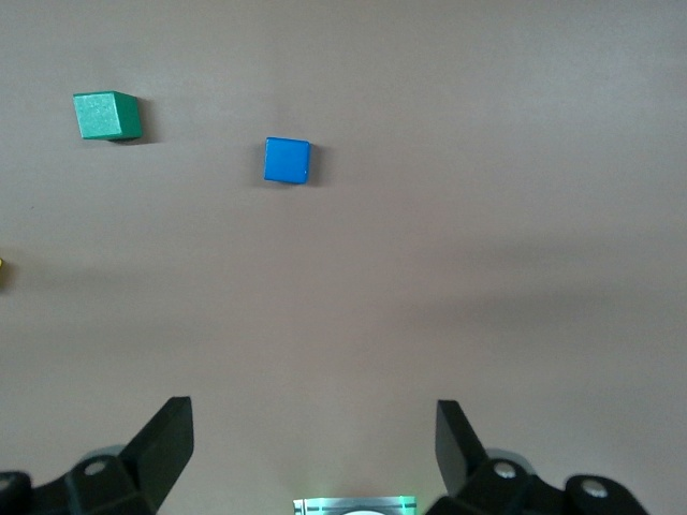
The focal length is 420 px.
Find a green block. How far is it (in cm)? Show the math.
Position in the image: (105, 113)
Edge pixels: (107, 91), (107, 138)
Span in pixels = 138 - 91 = 47 px
Physical span ≈ 5.2 cm
Depth = focal length * physical span / span in pixels = 420 * 5.2 / 47 = 46.5 cm
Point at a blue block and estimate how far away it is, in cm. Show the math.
Position in the image: (287, 156)
Edge pixels: (265, 159), (308, 161)
Span in pixels = sqrt((308 - 265)^2 + (161 - 159)^2) = 43 px
Physical span ≈ 5.0 cm
Depth = focal length * physical span / span in pixels = 420 * 5.0 / 43 = 48.8 cm
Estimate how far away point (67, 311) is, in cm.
57.8
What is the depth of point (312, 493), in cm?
65.2
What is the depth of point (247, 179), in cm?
53.7
